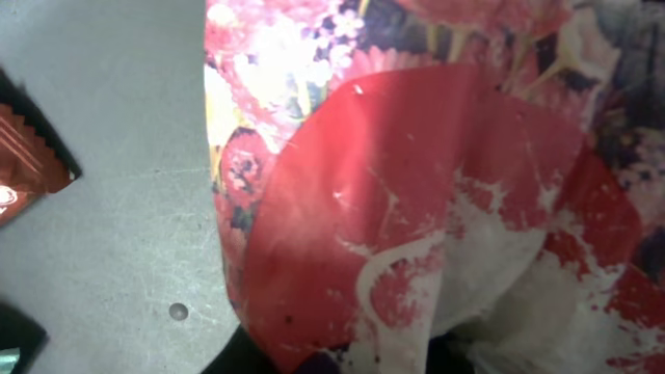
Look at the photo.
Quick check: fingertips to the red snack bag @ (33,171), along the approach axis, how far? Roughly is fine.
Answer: 2 cm
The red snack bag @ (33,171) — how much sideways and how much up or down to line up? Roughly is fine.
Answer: Left 9 cm / up 3 cm
